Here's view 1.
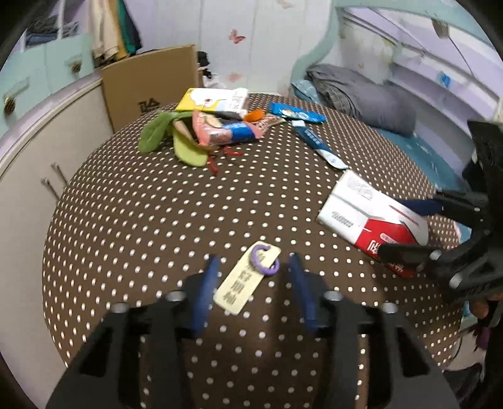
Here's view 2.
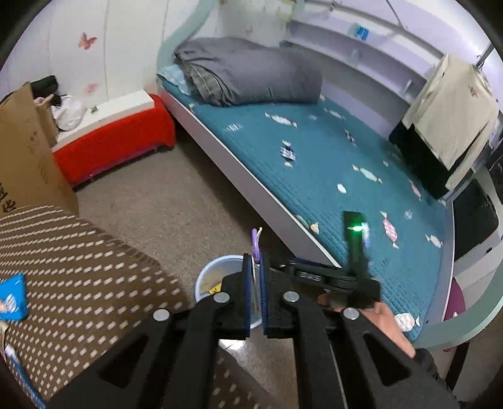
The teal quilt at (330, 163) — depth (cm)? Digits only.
75.7
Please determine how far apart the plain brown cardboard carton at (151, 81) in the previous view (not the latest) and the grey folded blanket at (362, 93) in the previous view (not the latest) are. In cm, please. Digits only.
123.1
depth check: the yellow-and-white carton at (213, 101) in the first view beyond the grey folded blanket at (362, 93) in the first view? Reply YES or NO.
NO
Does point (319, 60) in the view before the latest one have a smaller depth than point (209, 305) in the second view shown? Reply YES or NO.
NO
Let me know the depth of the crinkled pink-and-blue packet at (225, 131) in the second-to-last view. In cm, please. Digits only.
20.8
